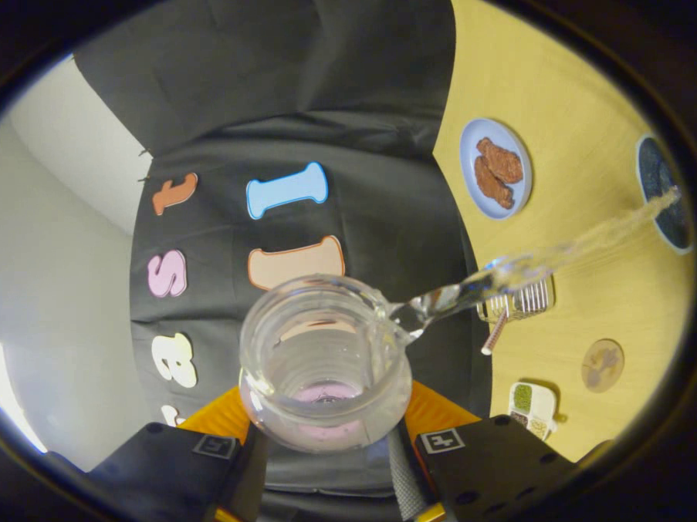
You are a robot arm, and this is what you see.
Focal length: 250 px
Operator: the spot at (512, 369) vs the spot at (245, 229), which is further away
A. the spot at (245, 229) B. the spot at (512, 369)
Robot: A.
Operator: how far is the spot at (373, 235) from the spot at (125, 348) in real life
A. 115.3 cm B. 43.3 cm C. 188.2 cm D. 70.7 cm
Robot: C.
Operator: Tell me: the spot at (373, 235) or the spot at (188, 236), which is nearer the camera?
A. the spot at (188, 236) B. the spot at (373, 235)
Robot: B.
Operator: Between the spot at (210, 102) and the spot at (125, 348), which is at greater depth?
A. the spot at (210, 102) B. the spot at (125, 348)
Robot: B.
